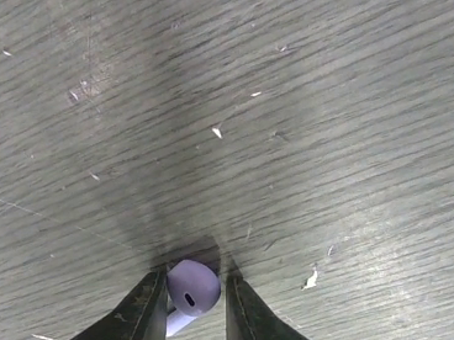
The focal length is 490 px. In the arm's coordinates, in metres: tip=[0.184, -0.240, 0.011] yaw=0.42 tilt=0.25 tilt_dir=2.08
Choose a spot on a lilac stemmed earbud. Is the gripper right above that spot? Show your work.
Lilac stemmed earbud: at (194, 285)
Going straight down, the gripper lands at: (194, 283)
Gap right in the image ≈ 0.001 m
Gap up in the image ≈ 0.004 m
Image right, in the arm's axes = (cos(yaw), sin(yaw)) = (cos(0.42), sin(0.42)) = (0.913, 0.408)
Image up, in the arm's axes = (-sin(yaw), cos(yaw)) = (-0.408, 0.913)
Move = gap right × image right + gap up × image up = 0.001 × (0.913, 0.408) + 0.004 × (-0.408, 0.913) = (-0.001, 0.004) m
Target = tip + move = (0.184, -0.240) + (-0.001, 0.004) = (0.183, -0.236) m
Length of the move = √((-0.001)² + 0.004²) = 0.004 m
Lined up (within 0.02 m)? 0.004 < 0.02, so yes
